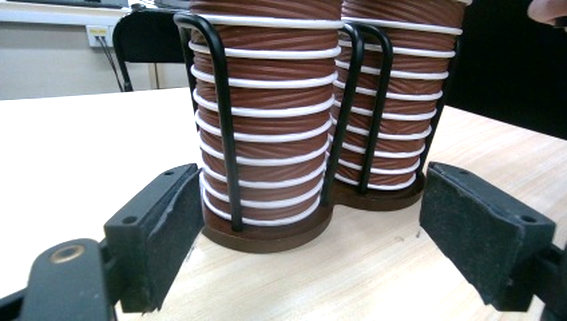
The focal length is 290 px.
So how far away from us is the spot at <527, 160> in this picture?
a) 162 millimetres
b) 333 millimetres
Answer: b) 333 millimetres
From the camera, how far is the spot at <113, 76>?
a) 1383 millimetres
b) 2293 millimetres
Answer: a) 1383 millimetres
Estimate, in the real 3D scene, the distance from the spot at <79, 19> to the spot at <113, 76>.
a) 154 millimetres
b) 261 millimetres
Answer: b) 261 millimetres
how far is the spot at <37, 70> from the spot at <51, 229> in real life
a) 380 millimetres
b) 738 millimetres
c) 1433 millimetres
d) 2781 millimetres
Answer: c) 1433 millimetres
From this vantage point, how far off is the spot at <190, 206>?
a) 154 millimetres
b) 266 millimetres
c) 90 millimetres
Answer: c) 90 millimetres
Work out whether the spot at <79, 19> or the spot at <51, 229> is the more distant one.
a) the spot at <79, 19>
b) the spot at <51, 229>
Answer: a) the spot at <79, 19>
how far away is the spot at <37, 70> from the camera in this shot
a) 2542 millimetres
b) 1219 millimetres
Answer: b) 1219 millimetres
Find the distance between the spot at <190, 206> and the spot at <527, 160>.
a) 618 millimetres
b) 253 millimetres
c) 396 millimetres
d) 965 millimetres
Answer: c) 396 millimetres
